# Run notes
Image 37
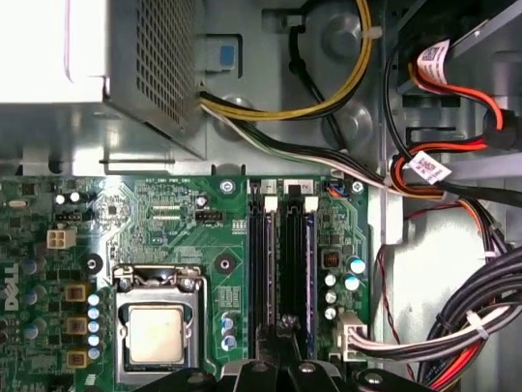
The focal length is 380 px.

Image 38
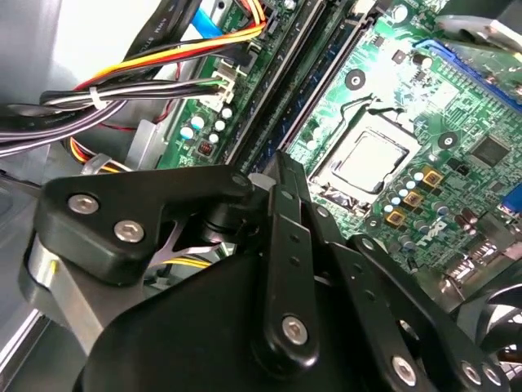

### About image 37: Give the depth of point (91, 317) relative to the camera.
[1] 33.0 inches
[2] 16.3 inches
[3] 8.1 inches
[3]

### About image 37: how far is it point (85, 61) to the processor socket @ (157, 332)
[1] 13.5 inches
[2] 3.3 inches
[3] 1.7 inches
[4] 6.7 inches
[4]

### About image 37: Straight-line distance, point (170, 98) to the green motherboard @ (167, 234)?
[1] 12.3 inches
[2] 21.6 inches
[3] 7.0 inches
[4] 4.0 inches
[4]

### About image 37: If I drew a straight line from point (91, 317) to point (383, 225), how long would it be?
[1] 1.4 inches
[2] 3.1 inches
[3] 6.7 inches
[3]

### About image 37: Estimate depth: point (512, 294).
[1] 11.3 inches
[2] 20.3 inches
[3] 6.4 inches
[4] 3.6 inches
[3]

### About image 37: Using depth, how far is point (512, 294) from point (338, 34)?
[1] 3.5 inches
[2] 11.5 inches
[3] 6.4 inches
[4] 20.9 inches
[3]

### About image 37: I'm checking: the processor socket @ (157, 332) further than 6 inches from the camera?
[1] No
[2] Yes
[2]

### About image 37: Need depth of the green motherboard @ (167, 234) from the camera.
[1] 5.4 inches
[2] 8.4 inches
[2]

